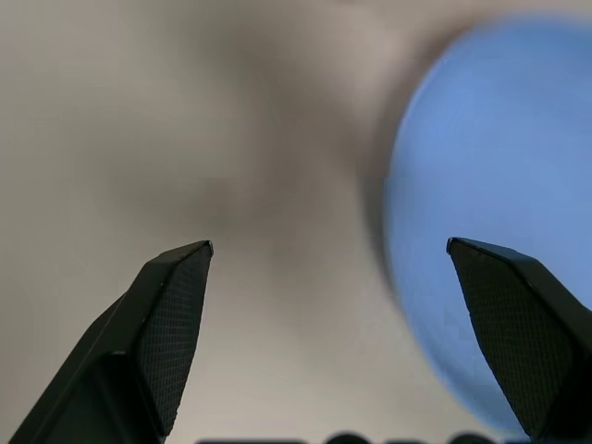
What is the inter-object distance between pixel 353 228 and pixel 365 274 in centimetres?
2.0

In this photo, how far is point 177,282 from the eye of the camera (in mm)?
77

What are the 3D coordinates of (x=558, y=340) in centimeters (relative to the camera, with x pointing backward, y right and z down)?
(-6.2, 4.6, 2.1)

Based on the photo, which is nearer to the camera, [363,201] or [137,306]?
[137,306]

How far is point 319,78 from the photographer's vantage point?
157 millimetres

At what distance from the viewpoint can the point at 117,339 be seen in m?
0.060

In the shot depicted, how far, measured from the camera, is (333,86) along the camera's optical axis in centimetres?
15.8

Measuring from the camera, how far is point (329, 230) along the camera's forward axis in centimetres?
15.2

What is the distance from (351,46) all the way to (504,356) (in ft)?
0.446

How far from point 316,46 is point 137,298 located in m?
0.132

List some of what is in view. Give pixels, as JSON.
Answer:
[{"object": "blue plate", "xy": [490, 231]}]

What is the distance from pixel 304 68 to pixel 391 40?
1.75 inches

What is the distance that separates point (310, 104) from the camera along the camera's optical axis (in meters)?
0.156

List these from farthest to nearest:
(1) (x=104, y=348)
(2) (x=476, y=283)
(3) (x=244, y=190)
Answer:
(3) (x=244, y=190), (2) (x=476, y=283), (1) (x=104, y=348)

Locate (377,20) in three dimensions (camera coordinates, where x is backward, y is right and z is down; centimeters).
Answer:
(-16.3, 3.9, -9.1)

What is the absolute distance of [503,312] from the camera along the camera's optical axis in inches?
3.06

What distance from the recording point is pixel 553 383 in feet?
0.208

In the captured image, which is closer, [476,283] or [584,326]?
[584,326]
